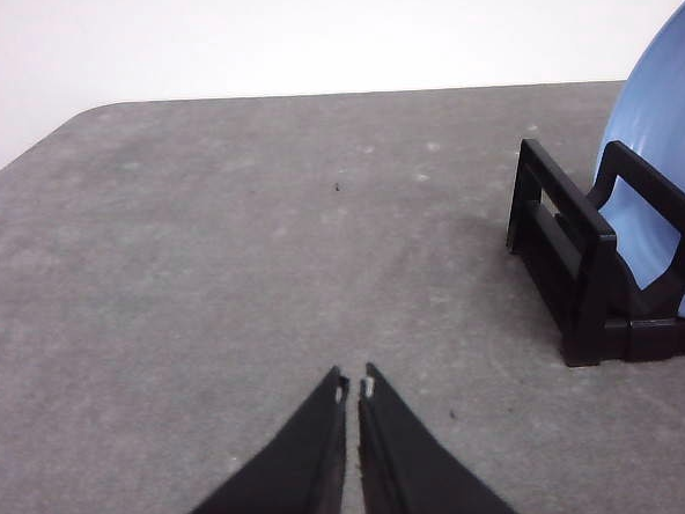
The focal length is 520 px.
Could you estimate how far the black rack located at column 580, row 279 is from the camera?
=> 25.6 centimetres from the camera.
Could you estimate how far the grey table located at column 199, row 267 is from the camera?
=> 37.4 centimetres from the camera.
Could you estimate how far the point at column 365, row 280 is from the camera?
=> 34.8 centimetres from the camera.
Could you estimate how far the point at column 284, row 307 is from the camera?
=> 33.0 centimetres from the camera.
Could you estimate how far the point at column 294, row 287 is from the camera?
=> 34.6 centimetres from the camera.
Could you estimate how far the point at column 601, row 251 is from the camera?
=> 23.9 centimetres from the camera.
